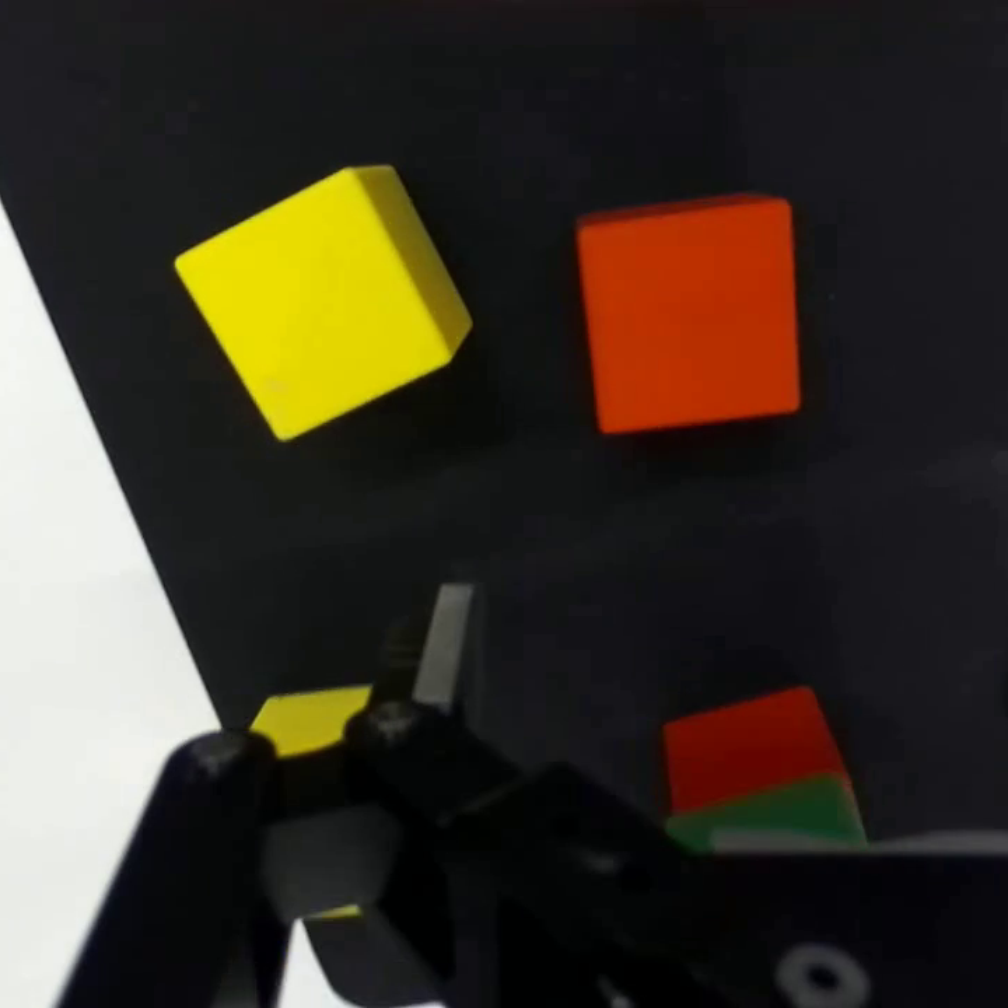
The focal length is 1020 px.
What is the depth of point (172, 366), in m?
0.30
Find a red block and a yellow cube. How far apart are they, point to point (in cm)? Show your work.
Red block: pixel (745, 746), depth ≈ 30.9 cm
Yellow cube: pixel (322, 291), depth ≈ 24.3 cm
Difference in the image plane ≈ 16.7 cm
Depth difference = 30.9 − 24.3 = 6.6 cm
Total distance = √(difference in the image plane² + depth difference²) = √(16.7² + 6.6²) = 18.0 cm
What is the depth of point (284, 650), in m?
0.33
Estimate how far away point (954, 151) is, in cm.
27.9
